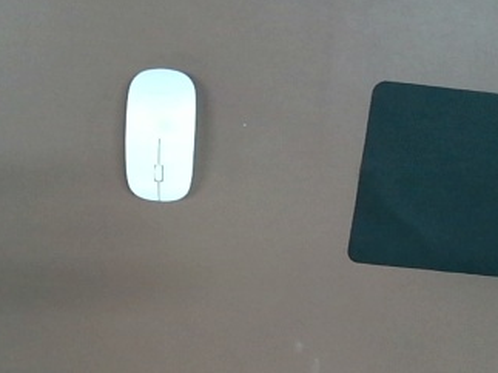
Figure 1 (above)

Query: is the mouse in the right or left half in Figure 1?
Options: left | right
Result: left
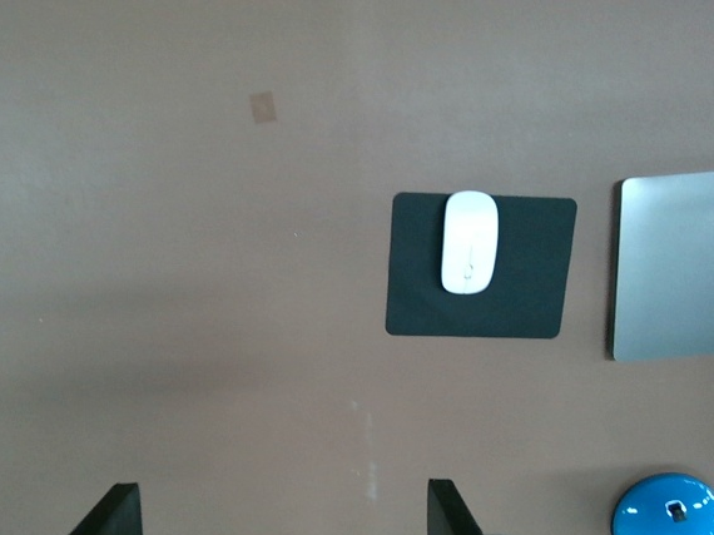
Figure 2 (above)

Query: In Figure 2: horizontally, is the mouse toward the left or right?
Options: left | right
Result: right
